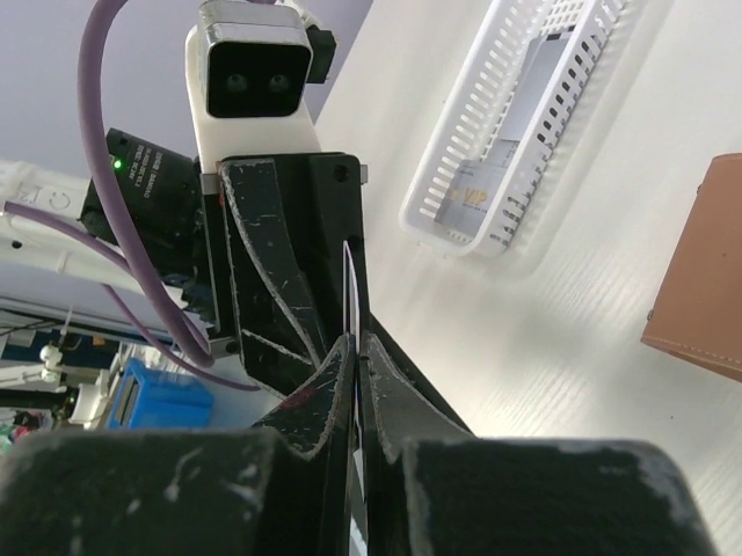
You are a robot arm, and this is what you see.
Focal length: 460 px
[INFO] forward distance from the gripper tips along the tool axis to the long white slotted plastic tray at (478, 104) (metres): 0.285
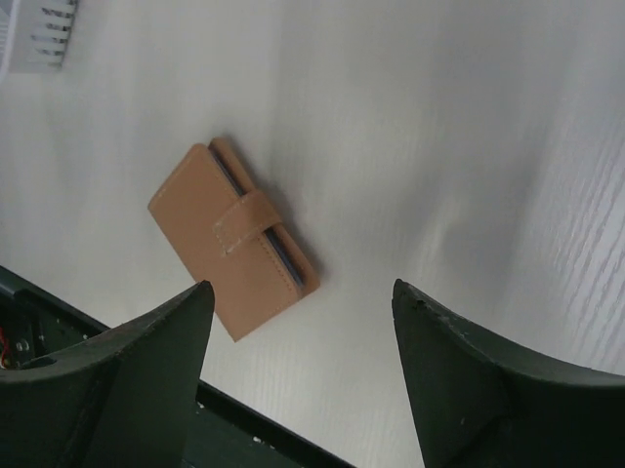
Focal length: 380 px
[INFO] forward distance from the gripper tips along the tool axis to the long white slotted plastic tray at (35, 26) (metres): 0.184
